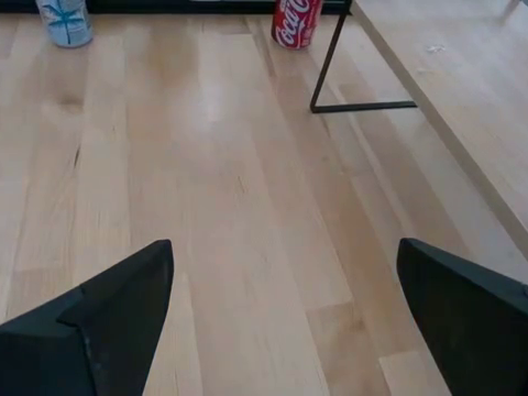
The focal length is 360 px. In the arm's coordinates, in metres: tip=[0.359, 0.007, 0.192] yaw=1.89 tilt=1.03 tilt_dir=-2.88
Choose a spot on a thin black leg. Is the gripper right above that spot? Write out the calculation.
Thin black leg: at (322, 110)
Going straight down, the gripper lands at: (238, 384)
Gap right in the picture ≈ 0.101 m
Gap up in the picture ≈ 0.315 m
Picture right, in the arm's axes = (cos(yaw), sin(yaw)) = (cos(1.89), sin(1.89)) = (-0.314, 0.949)
Picture up, in the arm's axes = (-sin(yaw), cos(yaw)) = (-0.949, -0.314)
Move = gap right × picture right + gap up × picture up = 0.101 × (-0.314, 0.949) + 0.315 × (-0.949, -0.314) = (-0.331, -0.003) m
Target = tip + move = (0.359, 0.007) + (-0.331, -0.003) = (0.028, 0.004) m
Length of the move = √((-0.331)² + (-0.003)²) = 0.331 m
Lined up (within 0.02 m)? 0.331 ≥ 0.02, so no
